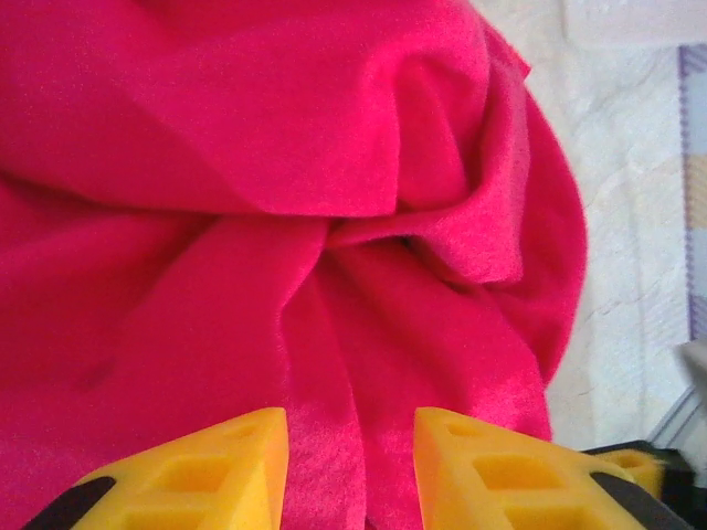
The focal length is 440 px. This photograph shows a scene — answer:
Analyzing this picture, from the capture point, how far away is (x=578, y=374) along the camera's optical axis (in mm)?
363

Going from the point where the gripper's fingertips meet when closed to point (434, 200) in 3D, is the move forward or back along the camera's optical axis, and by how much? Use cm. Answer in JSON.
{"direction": "forward", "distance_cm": 3.5}

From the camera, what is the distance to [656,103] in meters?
0.409

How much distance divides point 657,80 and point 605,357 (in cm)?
26.6

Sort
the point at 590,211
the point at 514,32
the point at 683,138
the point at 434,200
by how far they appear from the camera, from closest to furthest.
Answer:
the point at 434,200 → the point at 514,32 → the point at 590,211 → the point at 683,138

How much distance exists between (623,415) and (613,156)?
250mm

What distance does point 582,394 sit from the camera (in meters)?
0.370

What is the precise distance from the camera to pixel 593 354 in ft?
1.232

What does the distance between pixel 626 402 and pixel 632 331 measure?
70mm

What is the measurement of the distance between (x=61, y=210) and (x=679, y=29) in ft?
1.046

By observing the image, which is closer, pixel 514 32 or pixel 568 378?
pixel 514 32

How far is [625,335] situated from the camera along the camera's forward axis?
40.9 centimetres

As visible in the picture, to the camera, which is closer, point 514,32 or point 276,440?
point 276,440

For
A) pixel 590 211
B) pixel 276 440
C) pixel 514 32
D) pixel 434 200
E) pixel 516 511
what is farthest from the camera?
pixel 590 211

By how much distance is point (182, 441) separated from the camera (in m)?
0.074

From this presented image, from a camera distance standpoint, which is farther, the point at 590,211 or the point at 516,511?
the point at 590,211

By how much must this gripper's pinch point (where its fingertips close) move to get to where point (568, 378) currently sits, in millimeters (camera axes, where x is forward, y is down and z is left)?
(261, 57, -181)

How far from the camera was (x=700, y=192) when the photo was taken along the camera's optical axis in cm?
50.0

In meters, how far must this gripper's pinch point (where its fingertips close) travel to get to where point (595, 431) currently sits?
0.389

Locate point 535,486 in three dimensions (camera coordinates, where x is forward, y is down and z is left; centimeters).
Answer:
(6.7, 3.5, -3.0)

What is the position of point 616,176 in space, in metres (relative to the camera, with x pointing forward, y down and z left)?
(0.375, -0.079, -0.235)

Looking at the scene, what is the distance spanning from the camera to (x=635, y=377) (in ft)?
1.407

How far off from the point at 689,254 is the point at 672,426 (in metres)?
0.200

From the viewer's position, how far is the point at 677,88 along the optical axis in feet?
1.424

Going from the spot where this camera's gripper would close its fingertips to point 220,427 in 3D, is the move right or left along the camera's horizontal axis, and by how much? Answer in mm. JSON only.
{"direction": "left", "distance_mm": 24}

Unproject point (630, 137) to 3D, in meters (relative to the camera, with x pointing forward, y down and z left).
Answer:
(0.384, -0.116, -0.253)
